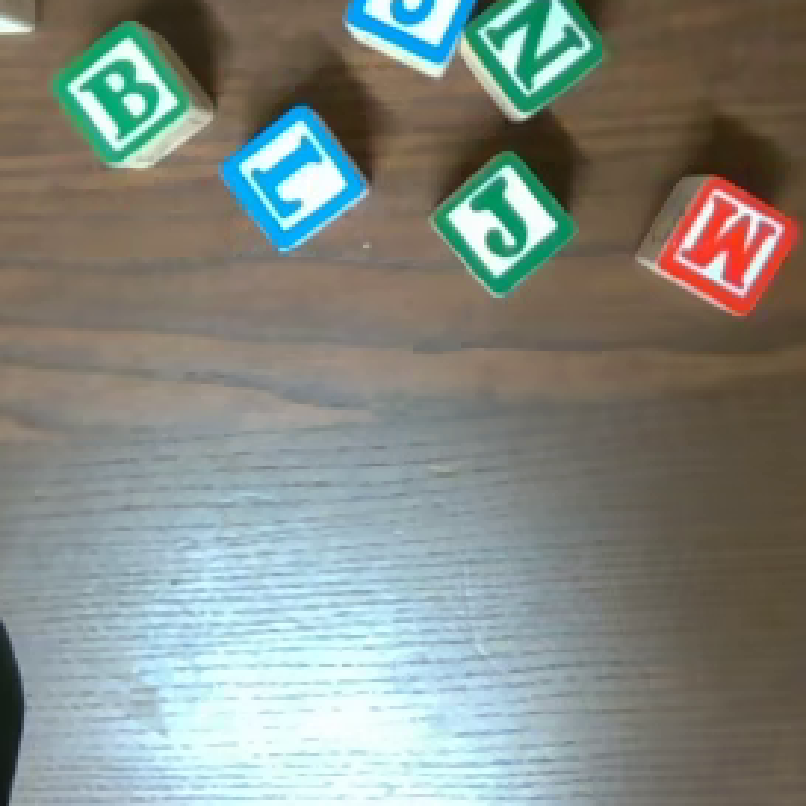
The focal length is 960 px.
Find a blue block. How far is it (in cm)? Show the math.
Position in the image: (299, 184)
Edges: (260, 133), (327, 223)
Size in the image = √((327 − 260)² + (223 − 133)²) = 112 px
True size ≈ 3.1 cm
Depth = focal length × true size / size in the image = 960 × 3.1 / 112 = 26.6 cm
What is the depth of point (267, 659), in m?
0.317
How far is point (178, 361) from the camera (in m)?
0.305
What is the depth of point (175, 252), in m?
0.301
